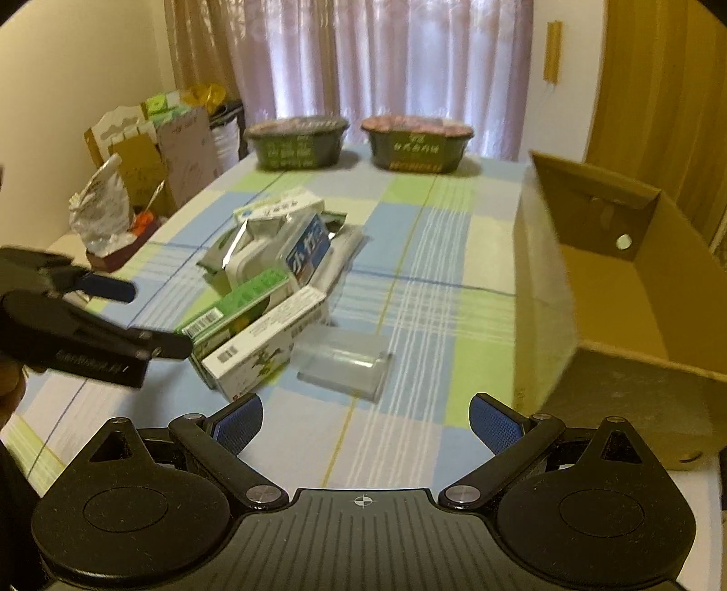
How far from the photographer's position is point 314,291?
0.319 meters

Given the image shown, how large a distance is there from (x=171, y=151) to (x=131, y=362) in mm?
1223

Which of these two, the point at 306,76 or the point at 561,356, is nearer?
the point at 561,356

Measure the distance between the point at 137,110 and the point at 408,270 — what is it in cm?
161.6

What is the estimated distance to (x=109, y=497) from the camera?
0.147 ft

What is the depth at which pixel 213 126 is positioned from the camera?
127.5cm

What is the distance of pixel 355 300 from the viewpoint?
0.366m

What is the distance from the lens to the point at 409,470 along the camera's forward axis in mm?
233

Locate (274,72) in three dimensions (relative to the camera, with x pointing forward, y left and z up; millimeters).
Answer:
(1303, 426, 1178)

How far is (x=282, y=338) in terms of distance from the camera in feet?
0.957

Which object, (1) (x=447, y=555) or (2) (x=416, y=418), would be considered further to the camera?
(2) (x=416, y=418)

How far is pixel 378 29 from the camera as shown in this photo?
3.610ft

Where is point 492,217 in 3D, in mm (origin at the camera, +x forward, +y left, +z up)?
(485, -201, 151)

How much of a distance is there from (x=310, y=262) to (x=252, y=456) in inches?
8.11

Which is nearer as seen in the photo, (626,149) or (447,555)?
(447,555)

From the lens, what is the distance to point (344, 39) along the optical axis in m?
1.152

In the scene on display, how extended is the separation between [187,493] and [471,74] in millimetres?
1634
